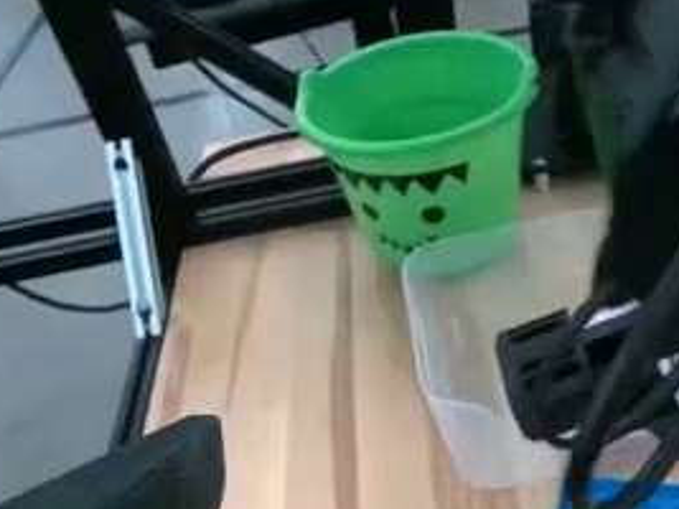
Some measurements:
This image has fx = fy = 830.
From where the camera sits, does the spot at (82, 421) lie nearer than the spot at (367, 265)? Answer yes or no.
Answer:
No
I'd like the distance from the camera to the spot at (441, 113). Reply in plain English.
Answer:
From the viewpoint of this photo, the spot at (441, 113) is 652mm away.
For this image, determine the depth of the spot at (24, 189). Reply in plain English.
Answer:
The distance between the lens and the spot at (24, 189) is 2779mm.
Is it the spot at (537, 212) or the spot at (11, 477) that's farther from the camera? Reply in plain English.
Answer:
In this photo, of the spot at (537, 212) and the spot at (11, 477), the more distant one is the spot at (11, 477).
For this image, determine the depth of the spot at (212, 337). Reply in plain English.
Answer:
The distance from the camera to the spot at (212, 337) is 625mm.
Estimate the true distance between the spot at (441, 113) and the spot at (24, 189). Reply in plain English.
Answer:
Taking depth into account, the spot at (441, 113) and the spot at (24, 189) are 2381mm apart.
